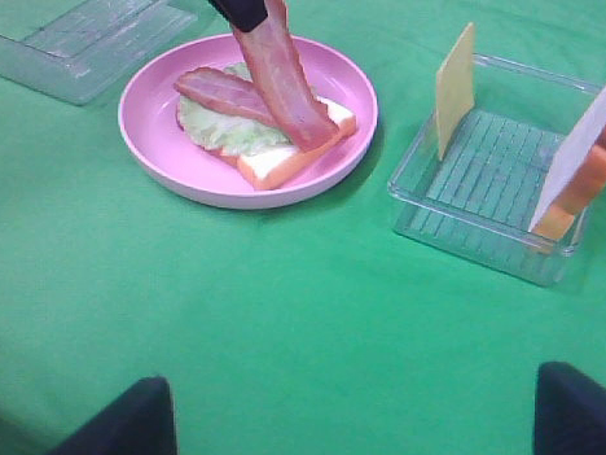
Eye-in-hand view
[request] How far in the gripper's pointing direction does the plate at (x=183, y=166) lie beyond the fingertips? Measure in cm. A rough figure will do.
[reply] 39 cm.
